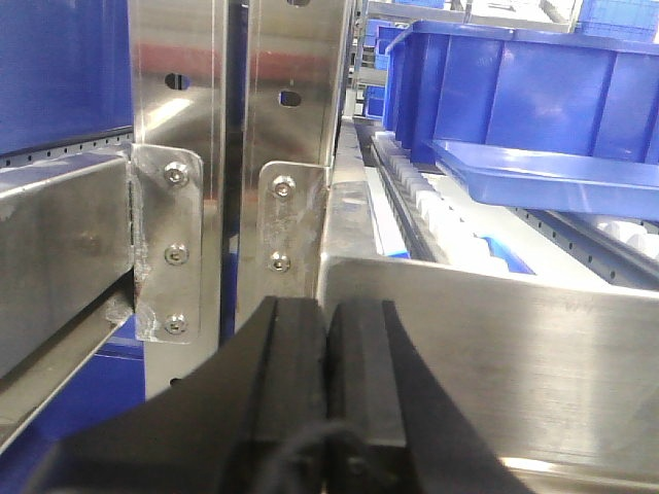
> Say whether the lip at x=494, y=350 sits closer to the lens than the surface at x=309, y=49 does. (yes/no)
yes
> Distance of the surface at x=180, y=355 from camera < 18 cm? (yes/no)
no
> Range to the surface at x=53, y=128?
About 44.1 cm from the camera.
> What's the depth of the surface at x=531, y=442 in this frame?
I'd say 18.1 cm.
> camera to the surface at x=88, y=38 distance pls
It's about 48.5 cm away.
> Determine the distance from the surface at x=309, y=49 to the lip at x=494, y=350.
Close to 16.6 cm.
